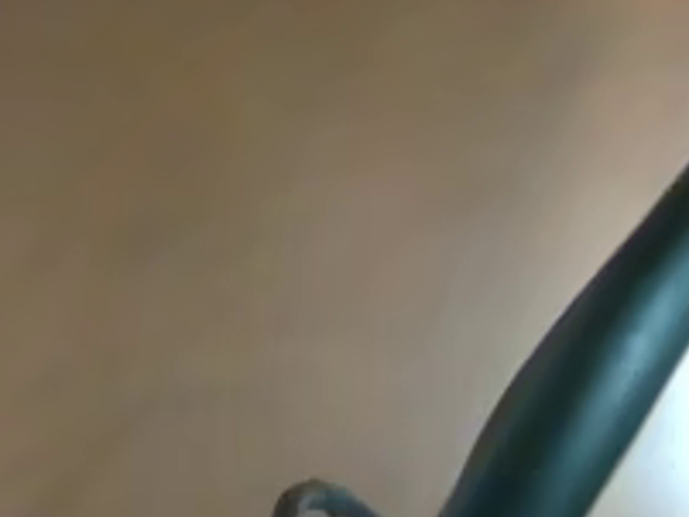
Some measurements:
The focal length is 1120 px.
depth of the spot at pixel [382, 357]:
16.8 inches.
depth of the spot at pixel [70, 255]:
17.1 inches.
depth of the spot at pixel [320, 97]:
19.0 inches.
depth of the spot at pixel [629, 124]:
19.5 inches.
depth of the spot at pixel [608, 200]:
18.7 inches.
